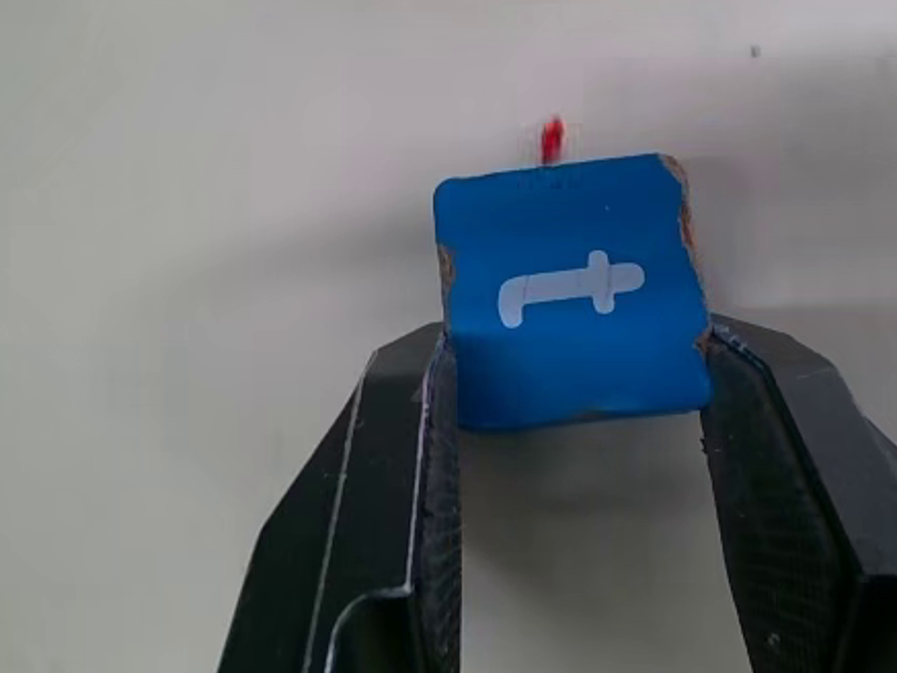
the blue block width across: 3.0 cm
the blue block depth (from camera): 9.4 cm
